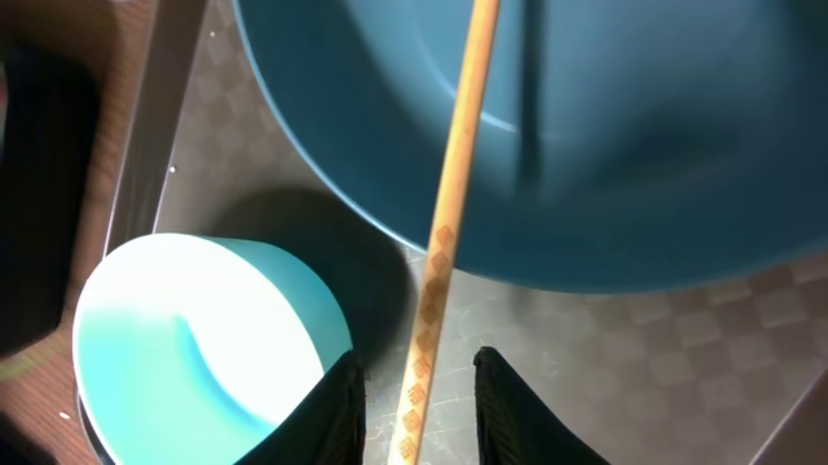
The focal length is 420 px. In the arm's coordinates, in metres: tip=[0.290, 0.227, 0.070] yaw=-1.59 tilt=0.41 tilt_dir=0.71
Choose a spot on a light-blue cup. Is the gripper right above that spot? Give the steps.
Light-blue cup: pixel (211, 336)
Going straight down, the gripper lands at: (426, 356)
Gap right in the image ≈ -0.126 m
Gap up in the image ≈ -0.033 m, ignoring height (the point only appears above the landing spot because of the viewpoint)
Image right, in the arm's axes = (cos(yaw), sin(yaw)) = (cos(-1.59), sin(-1.59)) = (-0.019, -1.000)
Image up, in the arm's axes = (-sin(yaw), cos(yaw)) = (1.000, -0.019)
Move = gap right × image right + gap up × image up = -0.126 × (-0.019, -1.000) + (-0.033) × (1.000, -0.019) = (-0.031, 0.127) m
New position = tip + move = (0.290, 0.227) + (-0.031, 0.127) = (0.259, 0.354) m
Distance to move = √((-0.031)² + 0.127²) = 0.131 m
Lined up (within 0.02 m)? 0.131 ≥ 0.02, so no
